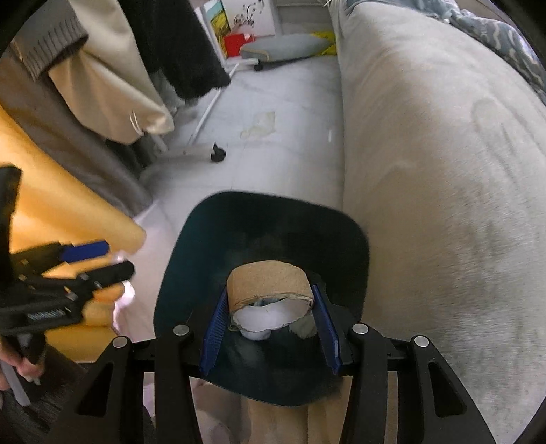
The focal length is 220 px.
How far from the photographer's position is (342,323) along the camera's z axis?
3.08 inches

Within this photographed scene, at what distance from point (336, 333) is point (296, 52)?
4.024ft

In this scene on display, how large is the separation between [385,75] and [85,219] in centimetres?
62.6

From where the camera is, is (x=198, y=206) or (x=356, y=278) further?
(x=198, y=206)

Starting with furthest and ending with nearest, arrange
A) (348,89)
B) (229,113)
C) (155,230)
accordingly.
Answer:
(229,113) → (155,230) → (348,89)

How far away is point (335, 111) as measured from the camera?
2.253 ft

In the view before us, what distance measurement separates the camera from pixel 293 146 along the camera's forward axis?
25.33 inches

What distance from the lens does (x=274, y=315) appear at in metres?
0.127

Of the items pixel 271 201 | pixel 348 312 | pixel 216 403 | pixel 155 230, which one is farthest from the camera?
pixel 155 230

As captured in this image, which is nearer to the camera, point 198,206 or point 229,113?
point 198,206

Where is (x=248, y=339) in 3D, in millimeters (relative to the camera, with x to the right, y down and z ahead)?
(-52, 252, 412)

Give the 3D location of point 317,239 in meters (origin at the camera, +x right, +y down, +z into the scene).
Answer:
(0.066, 0.025, 0.310)

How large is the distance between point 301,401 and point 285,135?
0.689 m

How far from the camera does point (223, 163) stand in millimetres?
658

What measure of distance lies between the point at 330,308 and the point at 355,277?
0.155m

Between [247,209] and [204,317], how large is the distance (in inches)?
8.39

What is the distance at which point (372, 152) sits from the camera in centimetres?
22.4

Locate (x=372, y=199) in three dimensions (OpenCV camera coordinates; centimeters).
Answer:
(10.3, -2.4, 20.5)

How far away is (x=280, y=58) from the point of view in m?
0.855

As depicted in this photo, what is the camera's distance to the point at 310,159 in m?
0.611

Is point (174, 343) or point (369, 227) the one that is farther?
point (369, 227)

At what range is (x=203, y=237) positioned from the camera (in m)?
0.289

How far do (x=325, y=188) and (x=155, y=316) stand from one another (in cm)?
49.5
